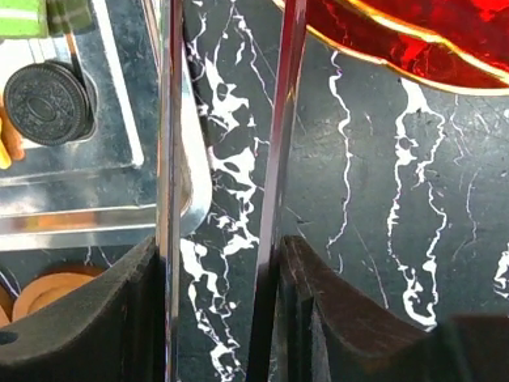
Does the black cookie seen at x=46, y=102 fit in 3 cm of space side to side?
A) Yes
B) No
B
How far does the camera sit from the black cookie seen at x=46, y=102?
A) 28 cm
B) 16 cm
A
